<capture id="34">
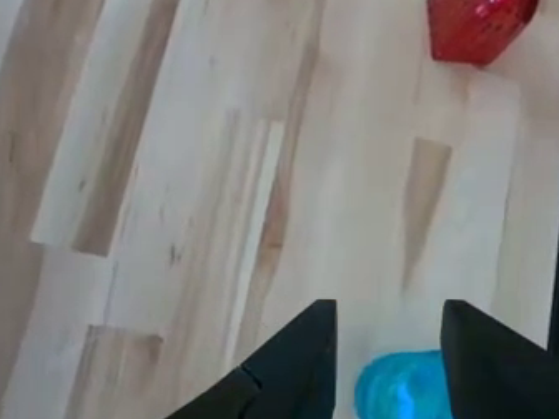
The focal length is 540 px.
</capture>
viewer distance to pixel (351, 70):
392 mm
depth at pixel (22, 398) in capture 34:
320 mm
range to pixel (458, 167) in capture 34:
394 mm
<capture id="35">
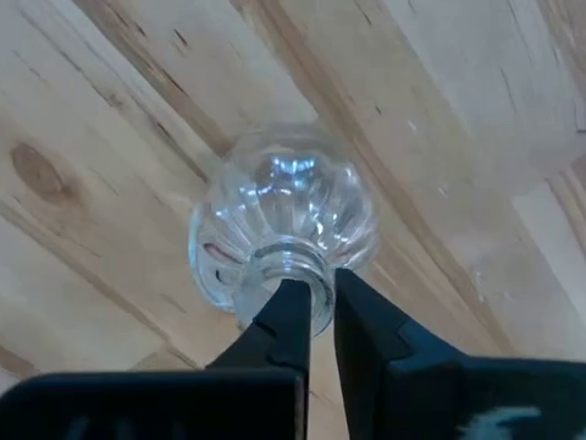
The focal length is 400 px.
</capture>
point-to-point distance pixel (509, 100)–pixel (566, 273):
98 mm
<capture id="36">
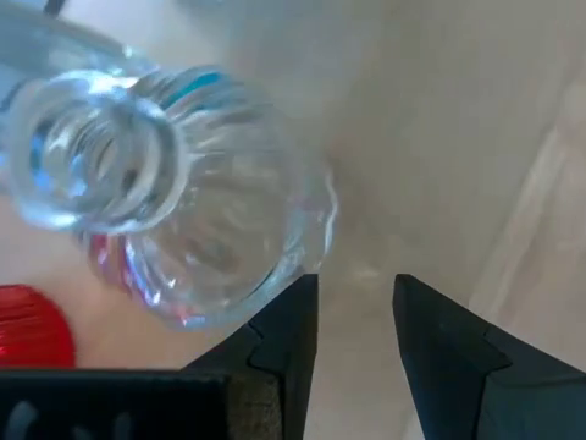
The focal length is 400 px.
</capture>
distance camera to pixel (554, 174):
245 mm
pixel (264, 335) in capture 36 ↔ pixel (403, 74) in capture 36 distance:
103 mm
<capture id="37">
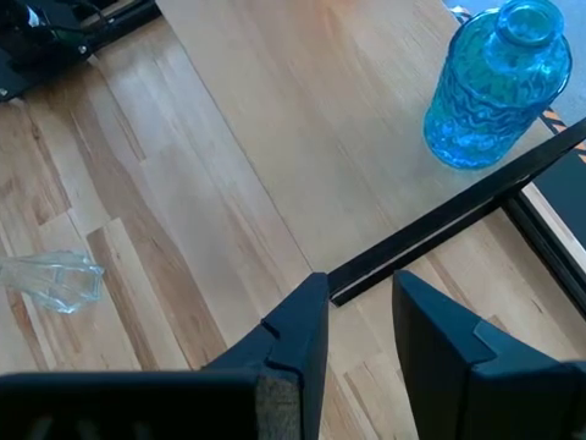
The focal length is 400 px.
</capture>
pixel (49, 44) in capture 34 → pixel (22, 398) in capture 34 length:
213 mm
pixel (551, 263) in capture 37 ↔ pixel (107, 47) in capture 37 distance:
581 mm
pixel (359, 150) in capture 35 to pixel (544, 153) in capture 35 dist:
82 mm
